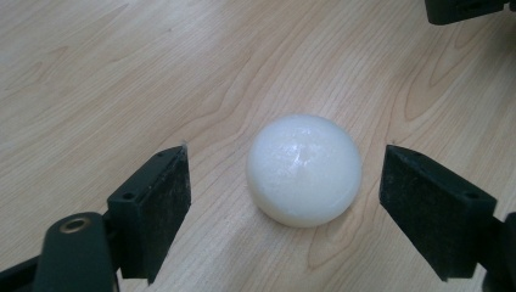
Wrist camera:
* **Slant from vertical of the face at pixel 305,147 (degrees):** 89
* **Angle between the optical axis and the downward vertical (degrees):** 25
